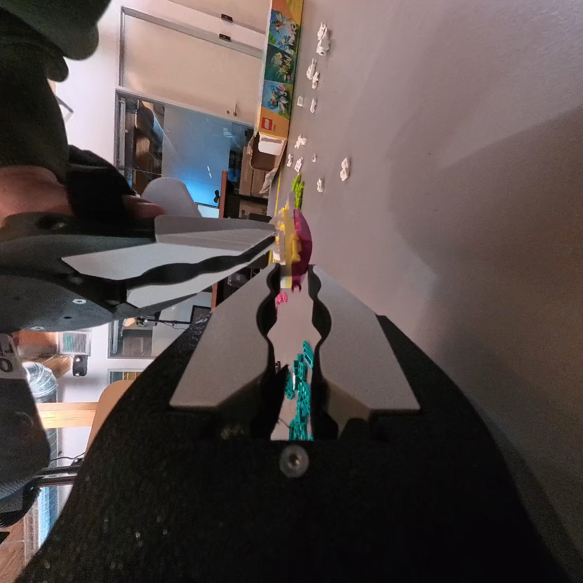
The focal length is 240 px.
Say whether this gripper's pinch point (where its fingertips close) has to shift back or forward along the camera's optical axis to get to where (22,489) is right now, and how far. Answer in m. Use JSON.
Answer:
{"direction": "forward", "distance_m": 0.509}

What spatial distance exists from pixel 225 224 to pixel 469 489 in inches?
5.22

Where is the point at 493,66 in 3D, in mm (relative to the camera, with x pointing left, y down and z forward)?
(-77, -85, 93)

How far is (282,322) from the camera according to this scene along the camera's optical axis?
38.9cm

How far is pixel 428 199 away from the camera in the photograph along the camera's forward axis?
118 millimetres

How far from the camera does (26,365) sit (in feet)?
8.15

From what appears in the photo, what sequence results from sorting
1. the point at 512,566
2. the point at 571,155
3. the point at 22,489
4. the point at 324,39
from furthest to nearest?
the point at 22,489 > the point at 324,39 > the point at 571,155 > the point at 512,566

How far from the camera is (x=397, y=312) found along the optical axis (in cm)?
13.1

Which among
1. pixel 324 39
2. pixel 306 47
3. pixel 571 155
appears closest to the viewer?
pixel 571 155

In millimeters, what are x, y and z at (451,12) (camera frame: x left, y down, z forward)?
(-75, -131, 115)

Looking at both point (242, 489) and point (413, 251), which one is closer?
point (242, 489)

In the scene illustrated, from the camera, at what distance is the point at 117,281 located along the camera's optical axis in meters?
0.15

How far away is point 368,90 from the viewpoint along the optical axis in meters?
0.19

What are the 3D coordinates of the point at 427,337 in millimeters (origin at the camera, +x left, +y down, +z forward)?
(-62, 21, 111)

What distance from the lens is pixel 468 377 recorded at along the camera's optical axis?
0.297ft

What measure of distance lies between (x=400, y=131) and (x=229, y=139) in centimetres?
431.8

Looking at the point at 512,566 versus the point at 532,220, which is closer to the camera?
the point at 512,566

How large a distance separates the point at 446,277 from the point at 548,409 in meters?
0.05

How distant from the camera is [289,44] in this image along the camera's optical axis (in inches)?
18.54

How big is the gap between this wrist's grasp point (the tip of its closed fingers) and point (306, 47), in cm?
46.8

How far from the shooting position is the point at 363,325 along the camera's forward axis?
90 millimetres

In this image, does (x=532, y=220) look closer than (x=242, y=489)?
No

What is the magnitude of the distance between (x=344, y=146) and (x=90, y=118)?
4.50m

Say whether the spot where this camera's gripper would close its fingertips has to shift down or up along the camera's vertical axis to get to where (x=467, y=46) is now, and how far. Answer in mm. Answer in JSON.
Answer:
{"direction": "up", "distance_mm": 89}

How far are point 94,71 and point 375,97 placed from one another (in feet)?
15.45

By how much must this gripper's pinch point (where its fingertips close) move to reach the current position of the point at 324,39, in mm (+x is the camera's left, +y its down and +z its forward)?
(-38, -280, 134)

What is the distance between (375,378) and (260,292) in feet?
0.19
